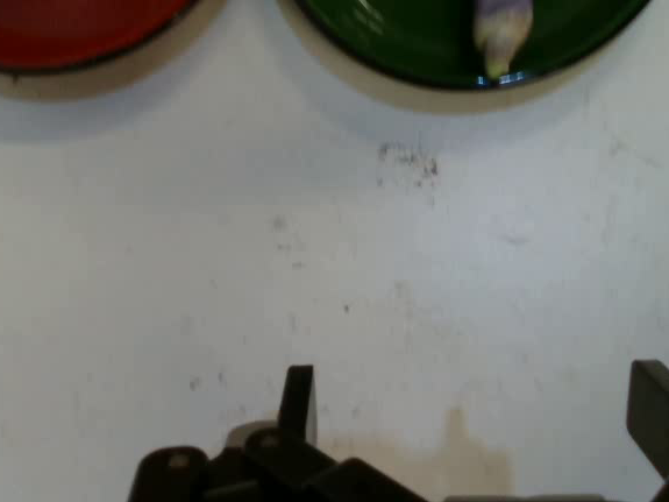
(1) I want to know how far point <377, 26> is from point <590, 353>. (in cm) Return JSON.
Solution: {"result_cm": 21.6}
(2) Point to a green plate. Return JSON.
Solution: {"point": [397, 41]}
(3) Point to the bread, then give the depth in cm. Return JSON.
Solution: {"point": null, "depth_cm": null}
